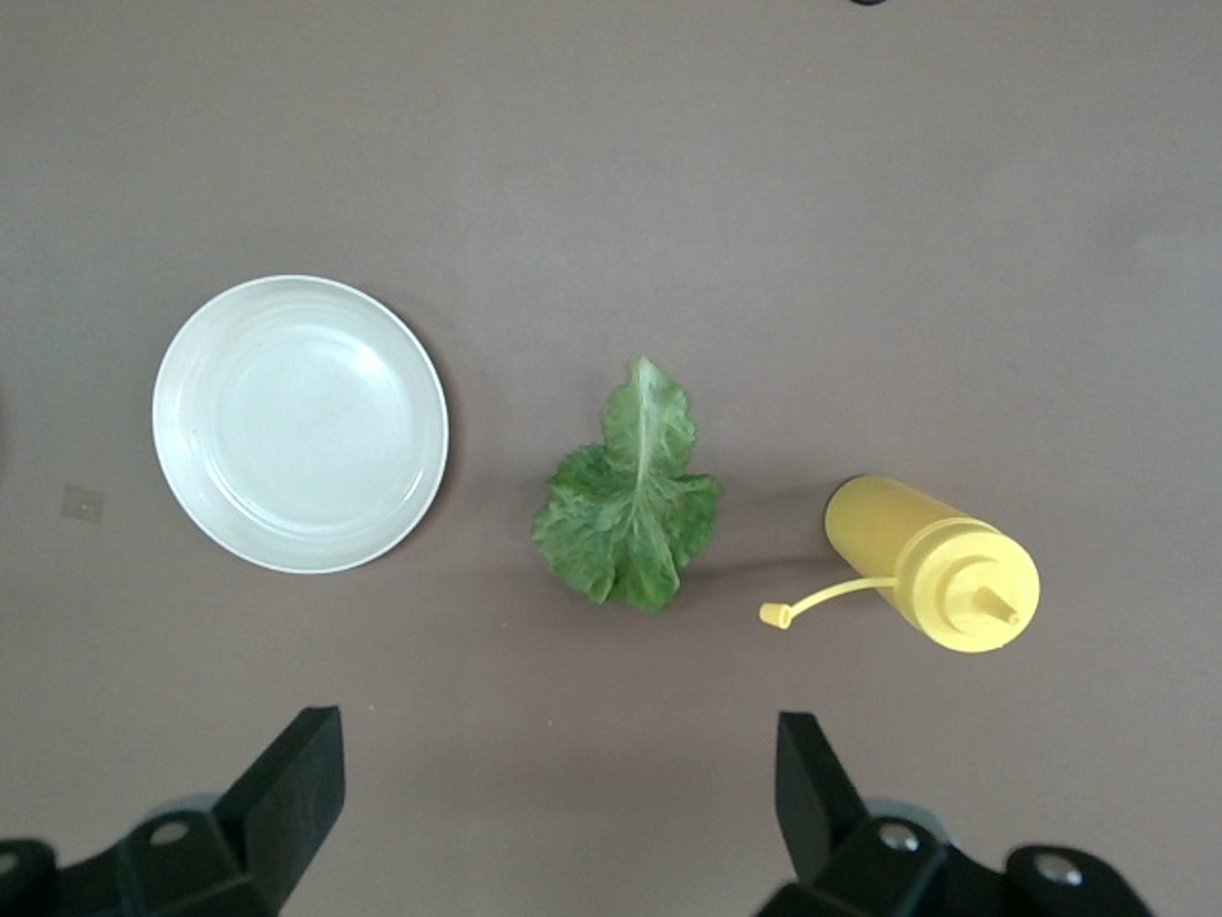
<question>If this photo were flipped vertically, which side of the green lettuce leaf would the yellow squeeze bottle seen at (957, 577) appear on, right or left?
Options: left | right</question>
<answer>right</answer>
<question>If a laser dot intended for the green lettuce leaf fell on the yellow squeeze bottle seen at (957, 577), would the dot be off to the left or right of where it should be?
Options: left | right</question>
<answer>right</answer>
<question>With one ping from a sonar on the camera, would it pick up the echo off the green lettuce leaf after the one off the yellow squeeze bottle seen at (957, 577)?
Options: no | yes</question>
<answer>yes</answer>
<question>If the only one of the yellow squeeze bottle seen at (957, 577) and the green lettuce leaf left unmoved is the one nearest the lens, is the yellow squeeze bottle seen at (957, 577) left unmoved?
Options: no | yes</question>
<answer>yes</answer>
